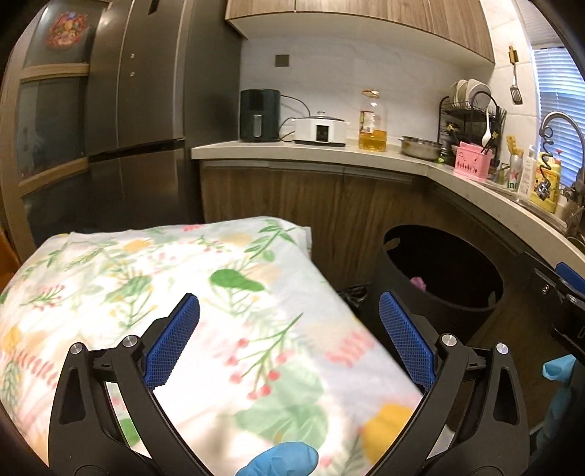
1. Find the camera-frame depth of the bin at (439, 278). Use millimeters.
377 mm
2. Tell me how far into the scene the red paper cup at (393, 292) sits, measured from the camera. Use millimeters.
not visible
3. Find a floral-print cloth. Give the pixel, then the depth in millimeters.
(165, 278), 308 mm
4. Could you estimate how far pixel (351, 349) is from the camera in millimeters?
233 mm
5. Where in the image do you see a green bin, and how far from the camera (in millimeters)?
not in the image
